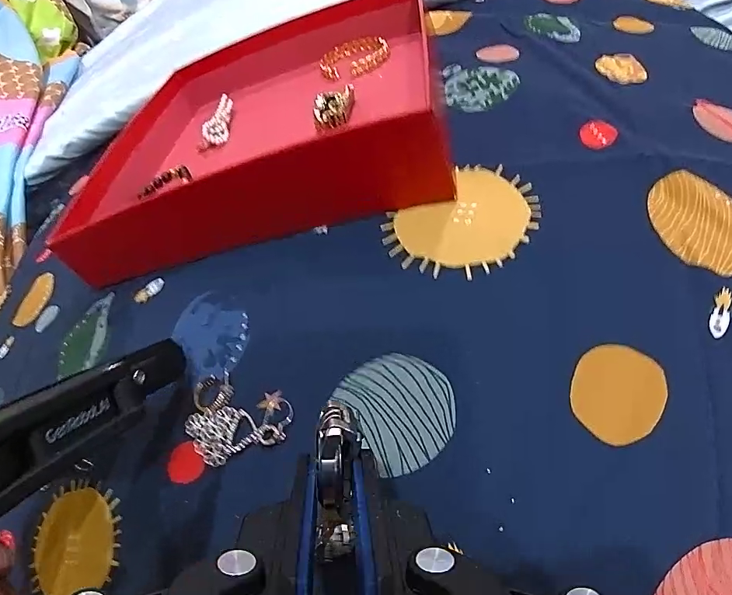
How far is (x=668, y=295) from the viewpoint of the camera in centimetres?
15.2

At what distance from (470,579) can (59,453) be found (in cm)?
9.8

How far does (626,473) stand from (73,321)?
317mm

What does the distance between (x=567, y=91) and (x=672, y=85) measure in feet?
0.23

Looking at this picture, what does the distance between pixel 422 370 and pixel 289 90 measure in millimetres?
292

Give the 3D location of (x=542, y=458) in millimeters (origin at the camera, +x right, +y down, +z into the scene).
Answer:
(55, 48, 136)

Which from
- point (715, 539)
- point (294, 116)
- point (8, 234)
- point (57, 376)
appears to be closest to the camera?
point (715, 539)

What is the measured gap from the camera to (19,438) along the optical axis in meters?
0.09

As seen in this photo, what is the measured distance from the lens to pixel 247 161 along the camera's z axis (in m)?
0.20

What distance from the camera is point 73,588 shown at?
0.16 m

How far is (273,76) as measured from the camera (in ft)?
1.32

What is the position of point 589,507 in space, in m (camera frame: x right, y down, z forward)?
(0.067, 0.060, 0.121)

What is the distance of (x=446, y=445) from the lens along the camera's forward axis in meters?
0.15

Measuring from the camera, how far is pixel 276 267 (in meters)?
0.23

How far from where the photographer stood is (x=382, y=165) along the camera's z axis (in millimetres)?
202

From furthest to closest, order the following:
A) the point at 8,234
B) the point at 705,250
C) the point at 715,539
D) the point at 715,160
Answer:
the point at 8,234, the point at 715,160, the point at 705,250, the point at 715,539

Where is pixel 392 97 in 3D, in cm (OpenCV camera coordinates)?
(1.9, -13.3, 30.1)

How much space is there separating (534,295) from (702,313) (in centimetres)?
6.6

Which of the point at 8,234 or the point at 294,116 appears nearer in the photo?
the point at 294,116

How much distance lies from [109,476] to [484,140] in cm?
24.9

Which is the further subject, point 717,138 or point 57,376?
point 57,376

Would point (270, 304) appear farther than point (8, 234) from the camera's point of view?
No

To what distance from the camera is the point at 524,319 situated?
16.8 centimetres
